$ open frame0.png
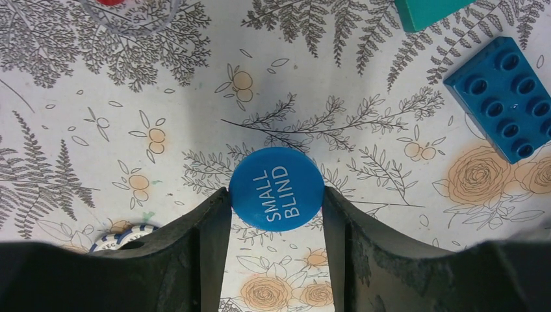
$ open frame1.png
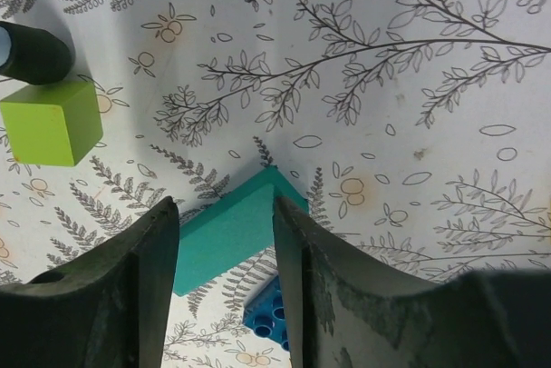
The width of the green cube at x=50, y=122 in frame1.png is 34 mm.
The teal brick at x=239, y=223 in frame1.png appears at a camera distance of 160 mm.
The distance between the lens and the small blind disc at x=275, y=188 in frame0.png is 142 mm.
